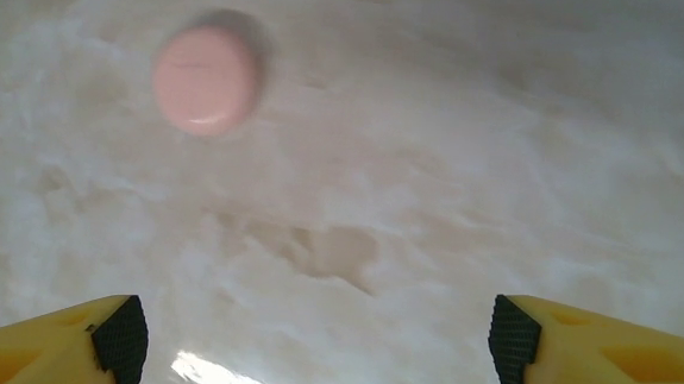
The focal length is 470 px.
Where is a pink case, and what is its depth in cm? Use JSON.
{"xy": [207, 79], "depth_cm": 21.3}
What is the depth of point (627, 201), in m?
0.190
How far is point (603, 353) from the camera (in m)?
0.068
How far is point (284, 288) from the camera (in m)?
0.214
